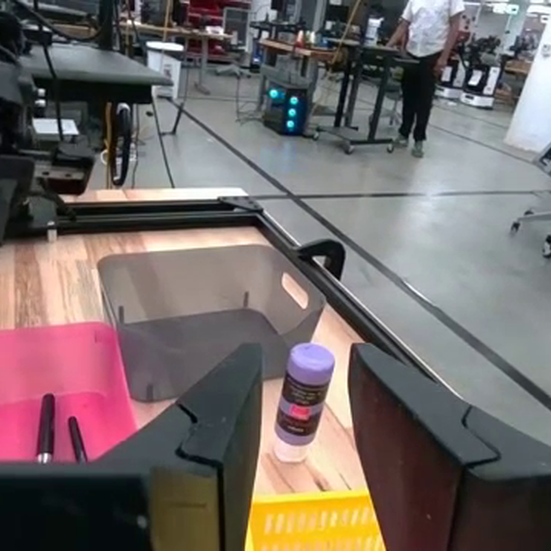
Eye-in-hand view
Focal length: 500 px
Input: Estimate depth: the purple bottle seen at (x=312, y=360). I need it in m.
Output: 0.359
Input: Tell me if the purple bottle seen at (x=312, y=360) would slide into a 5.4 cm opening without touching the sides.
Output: Yes.
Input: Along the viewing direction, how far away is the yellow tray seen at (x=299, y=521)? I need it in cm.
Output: 30.7
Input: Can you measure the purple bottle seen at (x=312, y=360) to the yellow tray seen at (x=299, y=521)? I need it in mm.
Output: 106
